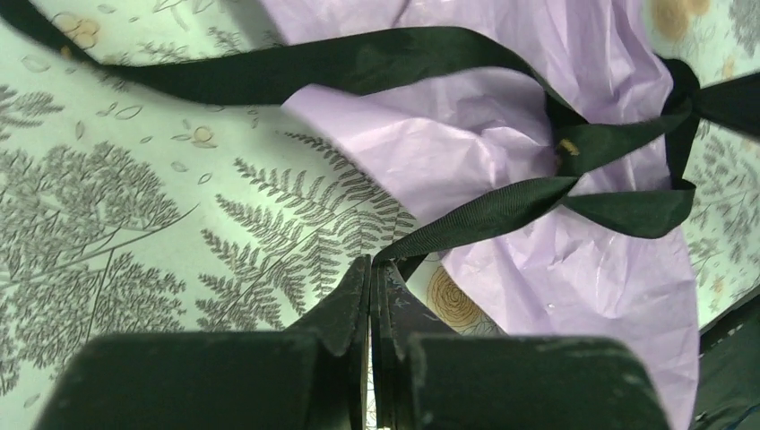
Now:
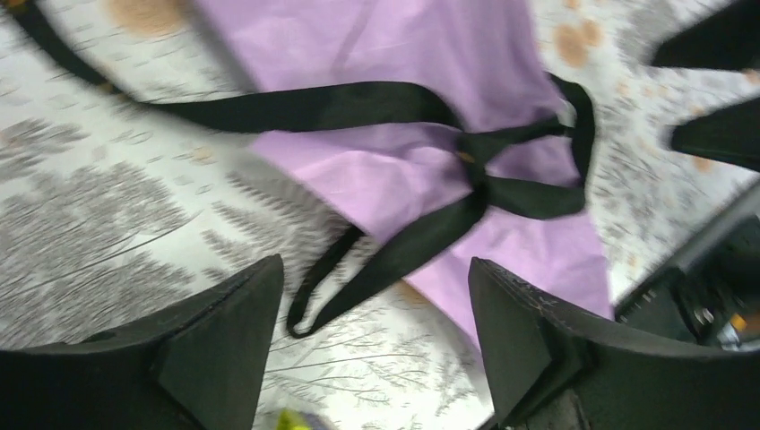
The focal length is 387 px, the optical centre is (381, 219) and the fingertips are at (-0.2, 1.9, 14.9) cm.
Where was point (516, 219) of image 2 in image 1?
[593, 230]
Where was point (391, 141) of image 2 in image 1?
[463, 117]
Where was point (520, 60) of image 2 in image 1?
[622, 26]
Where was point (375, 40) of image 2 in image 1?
out of view
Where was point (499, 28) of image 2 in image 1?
out of view
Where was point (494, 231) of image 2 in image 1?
[564, 241]
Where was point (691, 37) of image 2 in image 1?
out of view
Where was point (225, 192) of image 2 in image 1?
[228, 183]
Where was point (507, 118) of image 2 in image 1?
[601, 101]
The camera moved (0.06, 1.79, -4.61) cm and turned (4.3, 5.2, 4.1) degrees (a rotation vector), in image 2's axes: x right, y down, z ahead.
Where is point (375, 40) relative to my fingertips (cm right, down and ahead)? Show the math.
In image 1: out of view, so can't triangulate
Depth by eye ≈ 23.9 cm
Right of the camera = (x - centre x) × depth / focal length = (375 - 381) × 23.9 / 387 = -0.4 cm
Down from the camera = (y - centre y) × depth / focal length = (40 - 219) × 23.9 / 387 = -11.1 cm
From the fingertips = (right, down, depth) - fingertips = (-0.4, -11.1, 23.9) - (-0.2, 1.9, 14.9) = (-0.2, -13.0, 9.0) cm
Would the fingertips close on that exact spot? no
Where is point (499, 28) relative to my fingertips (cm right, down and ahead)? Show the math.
In image 1: out of view, so can't triangulate
Depth by eye ≈ 26.9 cm
Right of the camera ≈ 8.3 cm
Down from the camera ≈ -13.4 cm
From the fingertips = (right, down, depth) - fingertips = (8.3, -13.4, 26.9) - (-0.2, 1.9, 14.9) = (8.5, -15.3, 12.0) cm
Would the fingertips close on that exact spot? no
